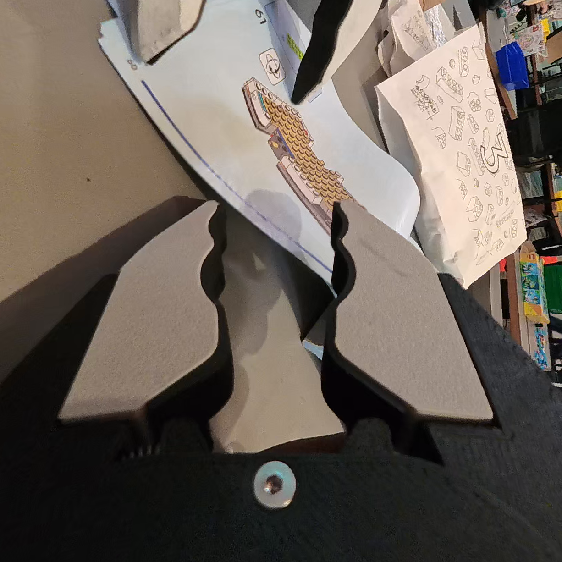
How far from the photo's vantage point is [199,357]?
74 mm

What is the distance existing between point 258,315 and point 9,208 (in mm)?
100

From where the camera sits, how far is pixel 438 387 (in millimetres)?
70

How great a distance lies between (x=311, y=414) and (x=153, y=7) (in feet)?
0.602

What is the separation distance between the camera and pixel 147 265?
0.316 feet

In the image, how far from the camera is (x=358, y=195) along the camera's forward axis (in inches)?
7.58

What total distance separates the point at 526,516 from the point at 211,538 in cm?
4.2

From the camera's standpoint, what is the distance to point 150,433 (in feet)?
0.227

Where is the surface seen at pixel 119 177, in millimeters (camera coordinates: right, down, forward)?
(-54, -35, 120)

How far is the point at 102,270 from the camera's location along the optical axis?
0.381 ft

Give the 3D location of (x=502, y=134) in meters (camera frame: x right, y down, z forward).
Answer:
(0.192, -0.129, 0.304)

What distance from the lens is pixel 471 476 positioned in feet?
0.193

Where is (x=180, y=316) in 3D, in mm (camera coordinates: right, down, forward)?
(-22, 7, 83)

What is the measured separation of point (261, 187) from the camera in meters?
0.156

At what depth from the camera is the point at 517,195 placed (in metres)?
0.324
